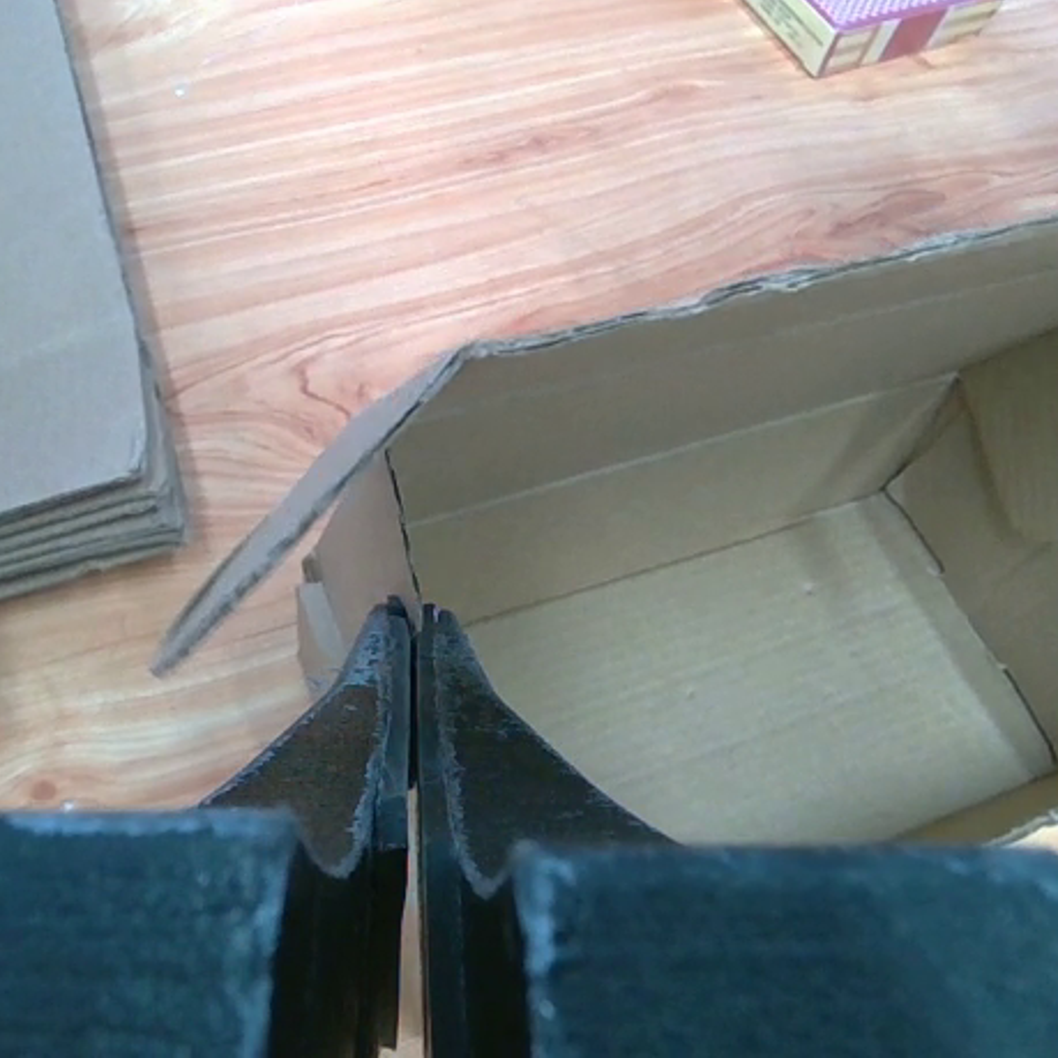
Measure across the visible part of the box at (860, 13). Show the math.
True span ≈ 10.0 cm
Endpoints: (754, 13), (994, 13)
Apparent span = 994 - 754 = 240 px
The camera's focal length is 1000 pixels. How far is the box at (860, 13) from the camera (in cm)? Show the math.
Distance from the camera = focal length · true span / apparent span = 1000 · 10.0 / 240 = 41.7 cm
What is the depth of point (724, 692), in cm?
26.1
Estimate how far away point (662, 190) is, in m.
0.347
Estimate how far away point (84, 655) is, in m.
0.245
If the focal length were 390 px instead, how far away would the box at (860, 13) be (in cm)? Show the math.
Distance from the camera = focal length · true span / apparent span = 390 · 10.0 / 240 = 16.2 cm
